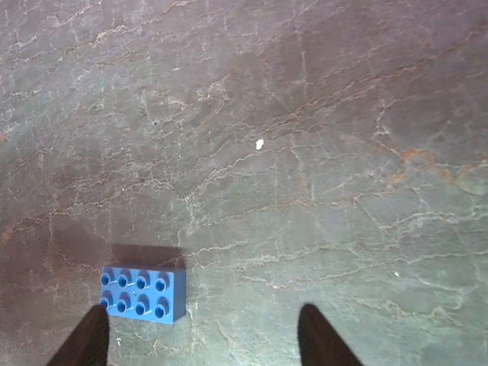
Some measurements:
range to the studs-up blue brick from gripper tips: 0.155 m
